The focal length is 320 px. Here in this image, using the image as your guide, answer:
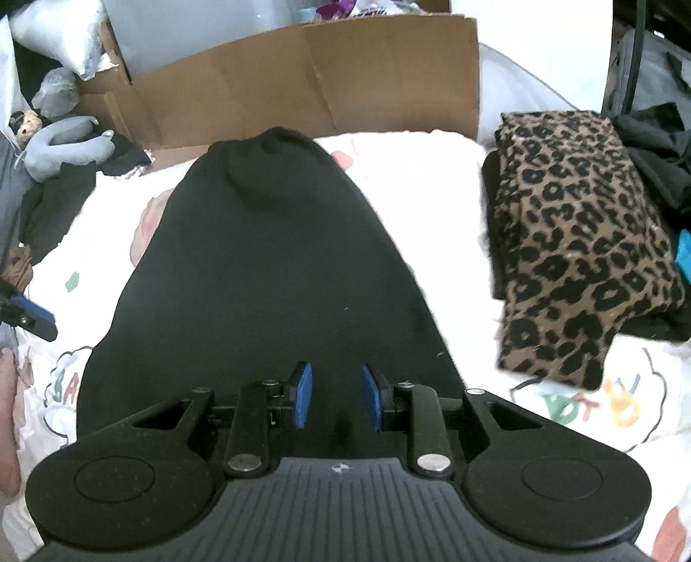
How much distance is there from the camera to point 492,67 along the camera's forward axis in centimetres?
32.5

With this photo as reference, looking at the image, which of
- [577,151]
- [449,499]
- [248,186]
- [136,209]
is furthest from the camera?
[136,209]

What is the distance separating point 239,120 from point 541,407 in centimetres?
67.1

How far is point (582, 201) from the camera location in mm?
216

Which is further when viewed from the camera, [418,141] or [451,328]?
[418,141]

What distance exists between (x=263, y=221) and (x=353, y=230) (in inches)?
4.06

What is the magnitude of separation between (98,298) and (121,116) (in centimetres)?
61.9

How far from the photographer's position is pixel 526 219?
22.8 cm

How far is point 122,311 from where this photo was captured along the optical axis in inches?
11.93

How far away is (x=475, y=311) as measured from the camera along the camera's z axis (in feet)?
0.83

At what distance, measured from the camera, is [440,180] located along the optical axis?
0.35m

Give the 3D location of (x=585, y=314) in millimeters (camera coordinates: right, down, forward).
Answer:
(180, 15, 188)

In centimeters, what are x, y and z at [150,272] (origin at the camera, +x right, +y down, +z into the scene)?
(-22.8, -2.6, 32.9)

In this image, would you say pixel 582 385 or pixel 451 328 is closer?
pixel 582 385

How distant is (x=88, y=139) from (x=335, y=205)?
2.661ft

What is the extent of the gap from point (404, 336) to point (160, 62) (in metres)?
0.80

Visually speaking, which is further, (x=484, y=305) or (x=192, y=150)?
(x=192, y=150)

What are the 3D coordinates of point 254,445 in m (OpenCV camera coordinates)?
(-0.019, 0.032, 0.061)

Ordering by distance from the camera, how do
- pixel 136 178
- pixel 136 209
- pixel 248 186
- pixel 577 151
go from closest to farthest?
pixel 577 151
pixel 248 186
pixel 136 209
pixel 136 178

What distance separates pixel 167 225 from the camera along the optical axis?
367 mm

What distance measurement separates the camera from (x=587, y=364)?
177 mm

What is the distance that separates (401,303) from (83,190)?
2.306 ft

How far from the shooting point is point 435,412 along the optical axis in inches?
2.99
